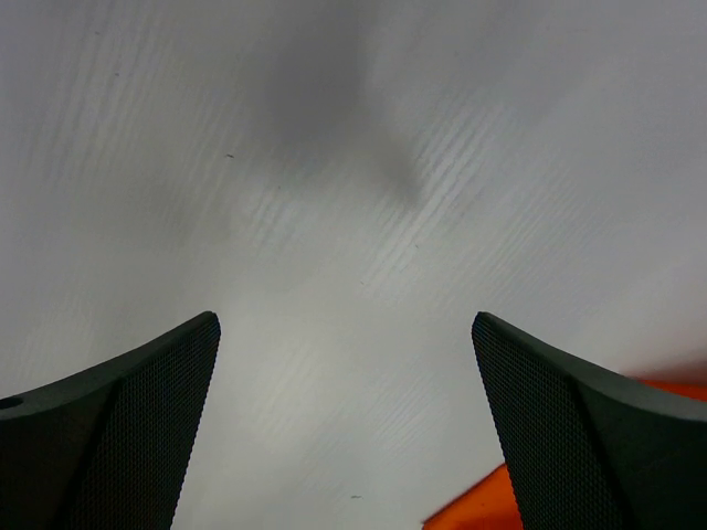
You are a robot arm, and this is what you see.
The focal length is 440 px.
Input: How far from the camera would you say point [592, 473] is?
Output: 79 mm
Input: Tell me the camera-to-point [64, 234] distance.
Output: 161 mm
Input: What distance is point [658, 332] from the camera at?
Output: 233 mm
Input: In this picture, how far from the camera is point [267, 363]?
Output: 213 mm
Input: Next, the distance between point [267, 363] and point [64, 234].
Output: 103 mm
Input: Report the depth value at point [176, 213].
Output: 161 mm
